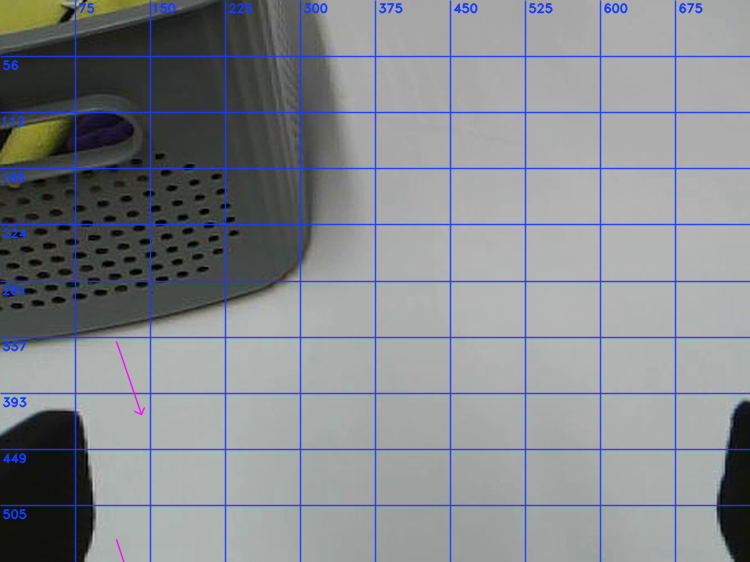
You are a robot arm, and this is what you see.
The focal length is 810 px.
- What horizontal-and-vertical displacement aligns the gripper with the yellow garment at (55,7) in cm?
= 18.5 to the left; 3.5 up
